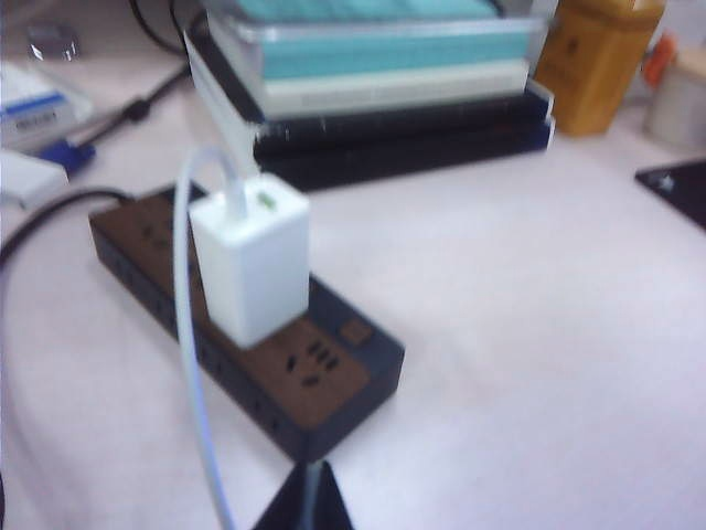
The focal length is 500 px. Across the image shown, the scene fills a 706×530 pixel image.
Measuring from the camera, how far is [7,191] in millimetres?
334

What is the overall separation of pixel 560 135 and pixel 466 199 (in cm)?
17.9

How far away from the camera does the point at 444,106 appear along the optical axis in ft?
1.398

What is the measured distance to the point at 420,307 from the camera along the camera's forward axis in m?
0.315

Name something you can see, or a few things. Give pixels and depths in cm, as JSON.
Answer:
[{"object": "white charger", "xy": [252, 262], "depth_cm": 20.8}, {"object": "power strip", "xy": [289, 377], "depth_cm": 23.0}]

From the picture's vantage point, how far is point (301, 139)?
372 millimetres

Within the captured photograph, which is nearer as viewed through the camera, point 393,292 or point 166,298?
point 166,298

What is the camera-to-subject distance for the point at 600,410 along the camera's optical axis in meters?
0.275

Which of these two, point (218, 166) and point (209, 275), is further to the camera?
point (218, 166)

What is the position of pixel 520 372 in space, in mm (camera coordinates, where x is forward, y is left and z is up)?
(287, -90, -61)

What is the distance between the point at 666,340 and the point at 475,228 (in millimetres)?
146

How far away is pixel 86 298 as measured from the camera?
0.291 meters

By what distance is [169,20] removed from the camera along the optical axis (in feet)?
1.714

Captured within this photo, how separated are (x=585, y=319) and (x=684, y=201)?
0.205 m

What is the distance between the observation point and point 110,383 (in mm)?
252

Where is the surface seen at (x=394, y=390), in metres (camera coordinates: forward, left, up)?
(0.262, -0.017, -0.065)

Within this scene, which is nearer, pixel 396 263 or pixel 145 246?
pixel 145 246

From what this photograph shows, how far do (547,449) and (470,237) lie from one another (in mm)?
166
